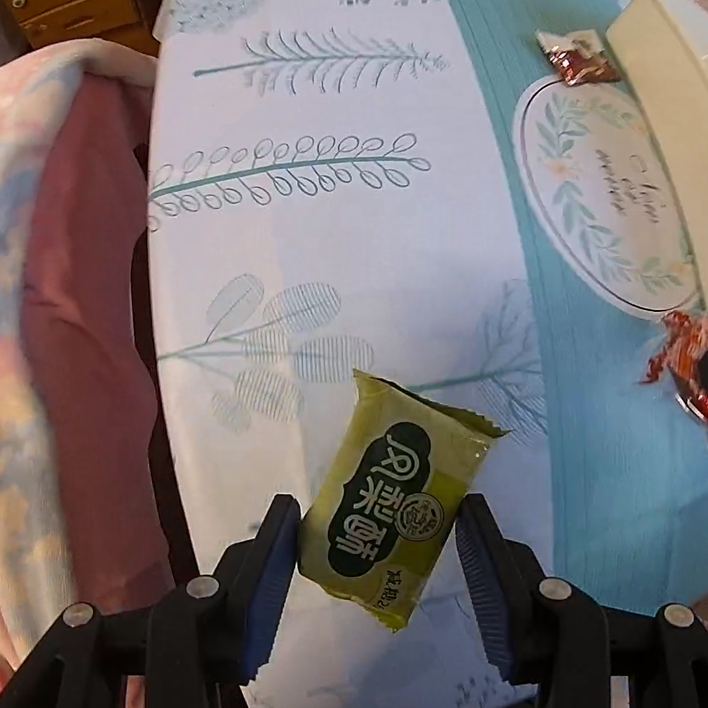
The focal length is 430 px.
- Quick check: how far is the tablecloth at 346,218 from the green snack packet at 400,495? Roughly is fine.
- 0.16 m
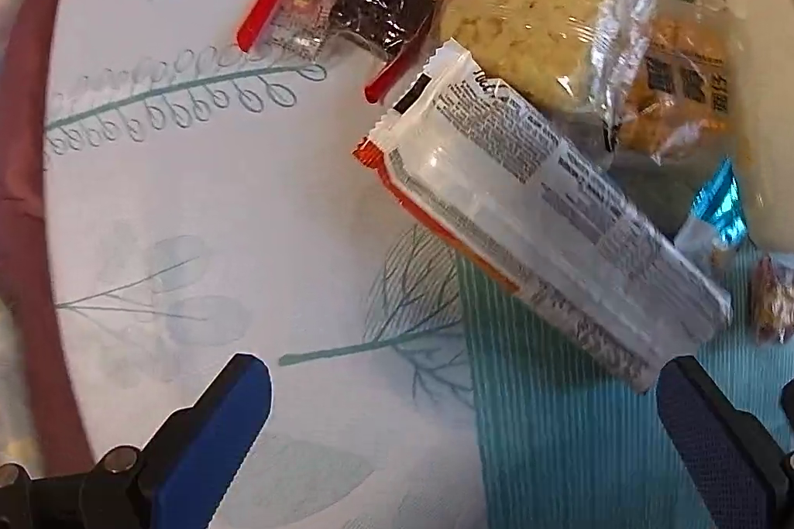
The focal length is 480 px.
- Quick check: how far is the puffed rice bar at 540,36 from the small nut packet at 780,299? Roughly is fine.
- 0.20 m
